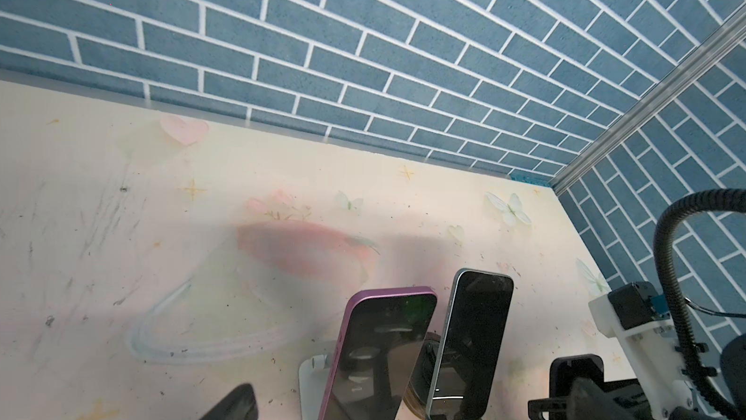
The straight-line distance between the gripper tips and the white stand at 307,375 is 26.5 cm.
The forward distance from the fingertips along the tool axis to the purple phone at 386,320 is 10.0 cm.
Relative to the end effector, the purple phone falls on the left.
